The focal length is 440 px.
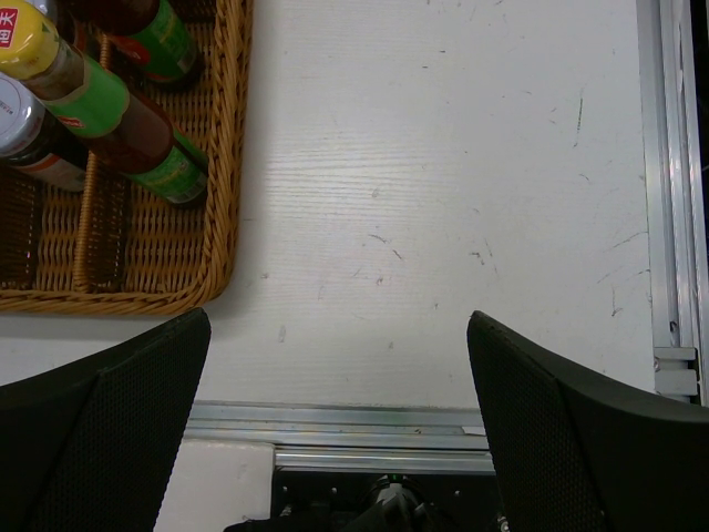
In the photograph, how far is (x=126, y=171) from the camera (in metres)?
0.287

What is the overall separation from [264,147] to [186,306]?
15.9 cm

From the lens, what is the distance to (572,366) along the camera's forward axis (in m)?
0.097

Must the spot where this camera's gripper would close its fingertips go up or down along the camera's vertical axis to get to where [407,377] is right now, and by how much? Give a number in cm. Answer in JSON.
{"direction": "down", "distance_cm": 7.1}

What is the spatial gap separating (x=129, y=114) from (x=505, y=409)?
254 millimetres

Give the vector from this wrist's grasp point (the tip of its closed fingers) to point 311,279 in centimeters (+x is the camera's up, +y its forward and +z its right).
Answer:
(1.0, 22.3, -3.1)

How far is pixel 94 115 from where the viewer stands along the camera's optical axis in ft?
0.768

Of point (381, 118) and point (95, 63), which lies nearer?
point (95, 63)

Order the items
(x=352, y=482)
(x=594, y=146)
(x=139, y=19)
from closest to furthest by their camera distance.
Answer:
(x=139, y=19) → (x=352, y=482) → (x=594, y=146)

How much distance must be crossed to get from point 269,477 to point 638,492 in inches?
13.37

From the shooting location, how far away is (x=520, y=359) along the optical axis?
0.338ft

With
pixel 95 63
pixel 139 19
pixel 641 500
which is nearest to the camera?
pixel 641 500

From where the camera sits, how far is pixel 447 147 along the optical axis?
0.379 metres

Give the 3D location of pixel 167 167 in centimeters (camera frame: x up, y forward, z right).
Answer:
(7.3, 30.1, -13.0)

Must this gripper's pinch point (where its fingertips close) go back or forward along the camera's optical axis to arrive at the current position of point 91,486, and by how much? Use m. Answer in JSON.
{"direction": "back", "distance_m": 0.066}

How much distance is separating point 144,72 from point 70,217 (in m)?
0.143

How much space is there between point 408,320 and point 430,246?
66mm

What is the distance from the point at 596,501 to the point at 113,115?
0.906 ft

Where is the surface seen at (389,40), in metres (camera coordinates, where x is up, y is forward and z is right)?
(0.210, 0.391, 0.031)

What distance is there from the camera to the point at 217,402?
0.366 m

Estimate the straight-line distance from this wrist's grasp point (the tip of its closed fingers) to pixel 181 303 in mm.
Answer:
201

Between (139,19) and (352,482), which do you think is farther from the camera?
(352,482)

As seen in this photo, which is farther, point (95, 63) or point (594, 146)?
point (594, 146)

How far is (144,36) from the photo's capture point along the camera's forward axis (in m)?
0.312

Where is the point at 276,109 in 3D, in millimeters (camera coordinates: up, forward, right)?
(146, 387, -70)

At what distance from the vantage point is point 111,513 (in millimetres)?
91

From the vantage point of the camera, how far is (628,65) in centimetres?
38.1
